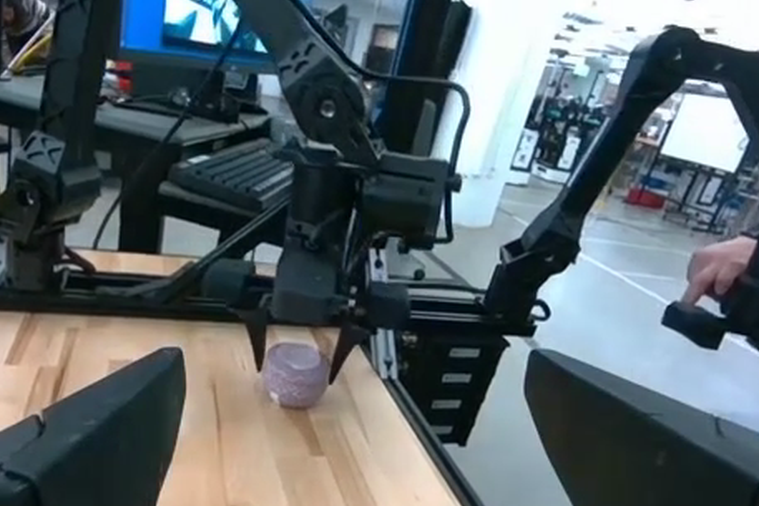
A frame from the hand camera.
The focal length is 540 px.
[INFO] depth reading for the lilac patterned round cup located at (x=296, y=369) (centimetres): 48.6
[INFO] the lilac patterned round cup located at (x=296, y=369) aperture needed (centimetres): 6.0
